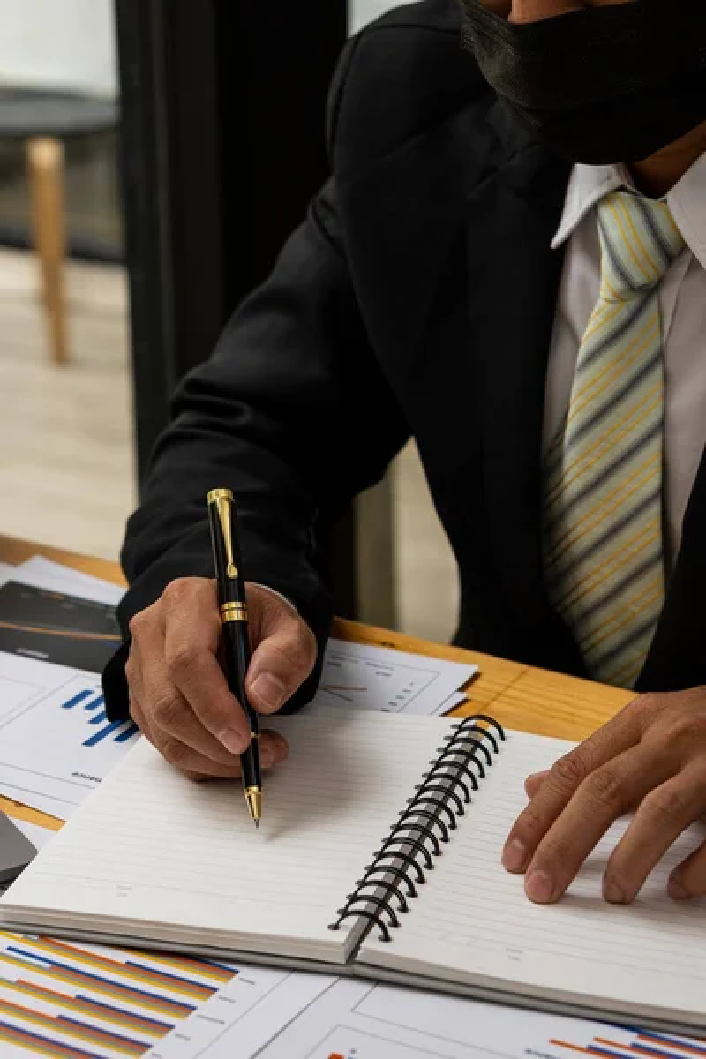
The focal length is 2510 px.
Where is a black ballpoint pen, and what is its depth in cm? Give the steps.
Position in the image: (235, 630)
Endpoints: (217, 489), (256, 825)
Size in pixels = sqrt((256 - 217)**2 + (825 - 489)**2) = 338 px
Actual size ~ 13.6 cm
Depth = focal length * actual size / size in pixels = 2510 * 13.6 / 338 = 101.0 cm
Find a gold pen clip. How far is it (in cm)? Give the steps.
Position in the image: (225, 525)
Endpoints: (219, 489), (233, 579)
Size in pixels = sqrt((233 - 219)**2 + (579 - 489)**2) = 91 px
Actual size ~ 3.8 cm
Depth = focal length * actual size / size in pixels = 2510 * 3.8 / 91 = 104.8 cm
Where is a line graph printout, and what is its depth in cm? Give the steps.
Position in the image: (389, 680)
Endpoints: (322, 676), (465, 683)
Size in pixels = sqrt((465 - 322)**2 + (683 - 676)**2) = 143 px
Actual size ~ 6.2 cm
Depth = focal length * actual size / size in pixels = 2510 * 6.2 / 143 = 108.8 cm
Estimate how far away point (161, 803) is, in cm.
96.1
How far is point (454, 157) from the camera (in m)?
1.18
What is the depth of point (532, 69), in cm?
105.3
